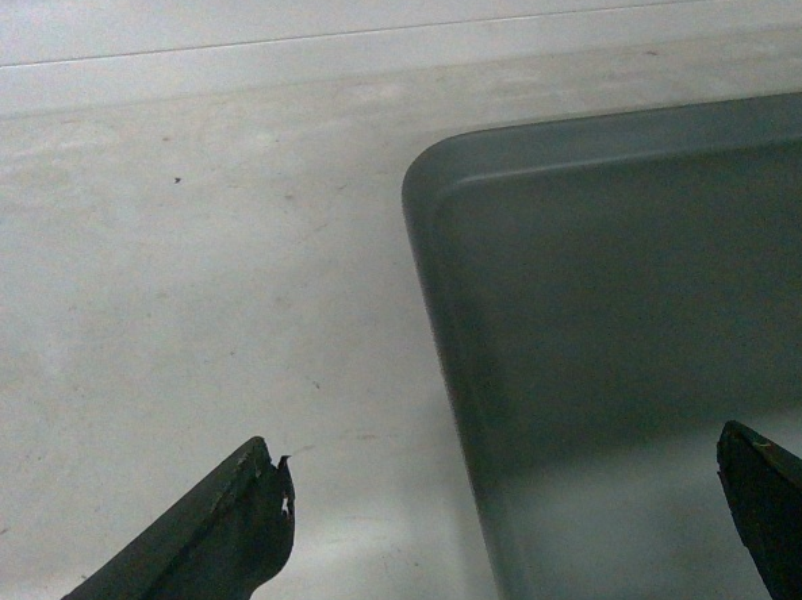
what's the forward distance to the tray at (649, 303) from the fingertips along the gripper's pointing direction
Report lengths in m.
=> about 0.085 meters
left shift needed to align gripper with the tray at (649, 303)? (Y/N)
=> N
